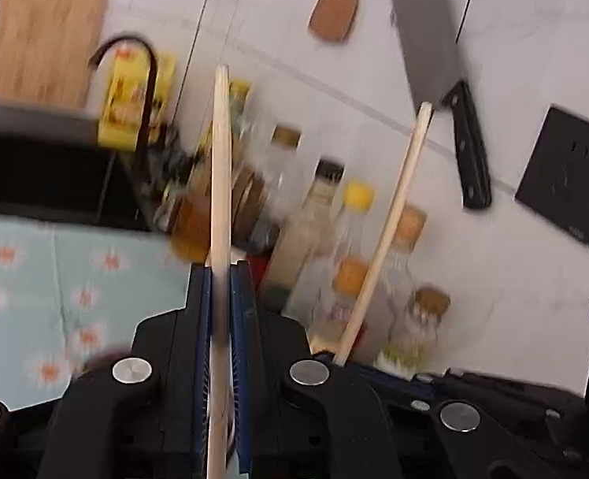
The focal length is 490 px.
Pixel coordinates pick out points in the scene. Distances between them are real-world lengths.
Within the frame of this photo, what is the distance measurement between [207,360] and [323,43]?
2.126 feet

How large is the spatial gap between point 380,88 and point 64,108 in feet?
2.638

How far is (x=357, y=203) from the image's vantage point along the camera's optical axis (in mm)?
510

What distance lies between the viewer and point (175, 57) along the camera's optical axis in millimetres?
1100

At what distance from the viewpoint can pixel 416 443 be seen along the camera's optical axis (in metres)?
0.077

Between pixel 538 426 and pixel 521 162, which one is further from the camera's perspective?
pixel 521 162

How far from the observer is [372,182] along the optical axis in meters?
0.570

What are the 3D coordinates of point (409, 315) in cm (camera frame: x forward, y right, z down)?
(44.1, 10.7, 7.2)

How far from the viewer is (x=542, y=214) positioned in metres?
0.378

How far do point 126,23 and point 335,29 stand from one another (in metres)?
0.637

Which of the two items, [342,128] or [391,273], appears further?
[342,128]

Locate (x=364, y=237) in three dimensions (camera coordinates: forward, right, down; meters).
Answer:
(0.568, 0.083, -0.001)

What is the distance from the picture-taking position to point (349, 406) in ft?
0.249

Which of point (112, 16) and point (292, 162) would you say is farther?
point (112, 16)

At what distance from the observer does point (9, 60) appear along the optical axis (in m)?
0.897

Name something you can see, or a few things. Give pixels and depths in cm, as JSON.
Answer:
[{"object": "cleaver", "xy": [435, 55], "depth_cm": 46.7}]

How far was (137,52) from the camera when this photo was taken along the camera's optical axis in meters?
1.008

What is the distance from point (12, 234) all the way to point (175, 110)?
0.621m
